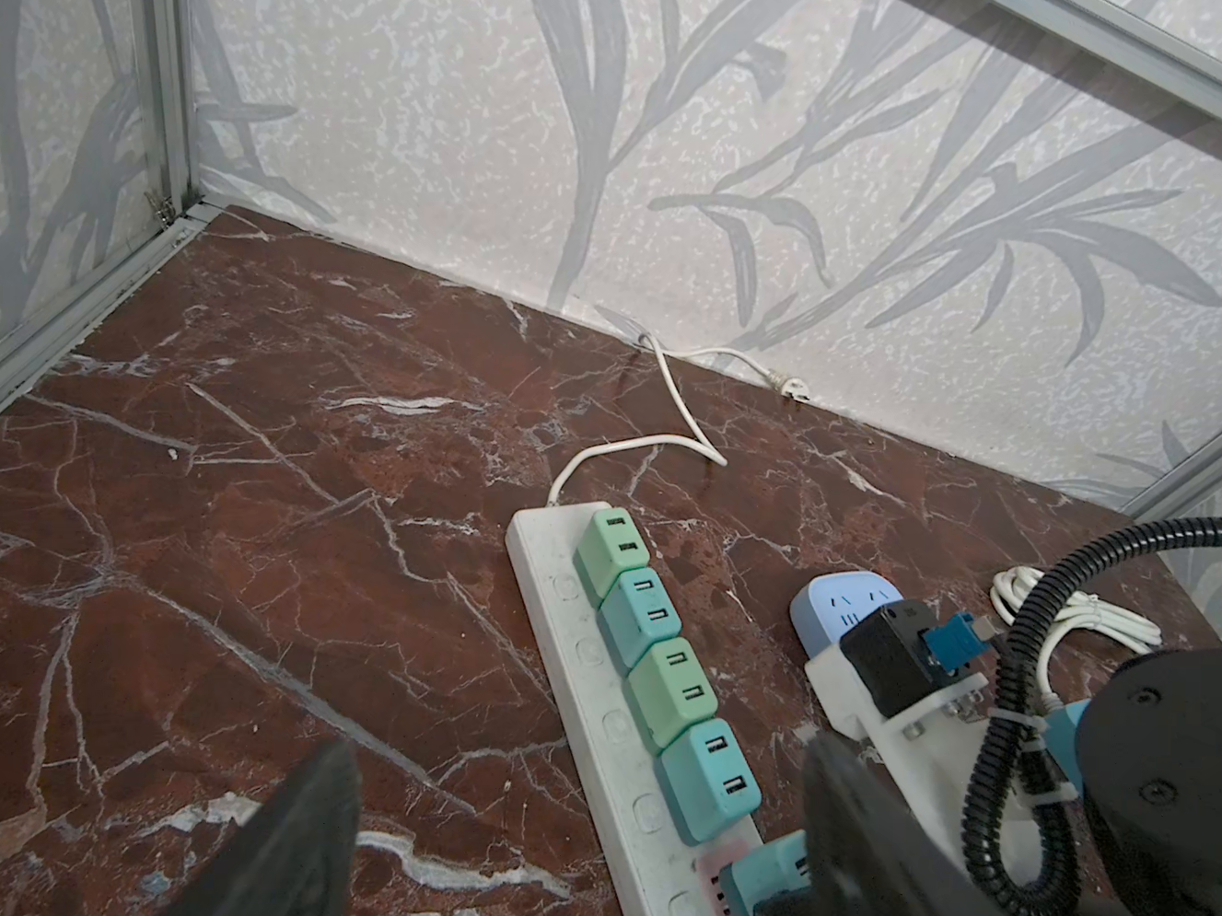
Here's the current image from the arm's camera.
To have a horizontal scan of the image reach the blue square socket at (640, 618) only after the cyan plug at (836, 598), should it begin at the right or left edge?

right

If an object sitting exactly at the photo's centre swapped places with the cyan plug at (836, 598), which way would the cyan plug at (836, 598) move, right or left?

left

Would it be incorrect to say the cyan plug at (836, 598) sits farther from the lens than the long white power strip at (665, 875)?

no

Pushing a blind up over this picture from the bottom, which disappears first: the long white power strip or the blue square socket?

the long white power strip

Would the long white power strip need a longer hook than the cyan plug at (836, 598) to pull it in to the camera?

no

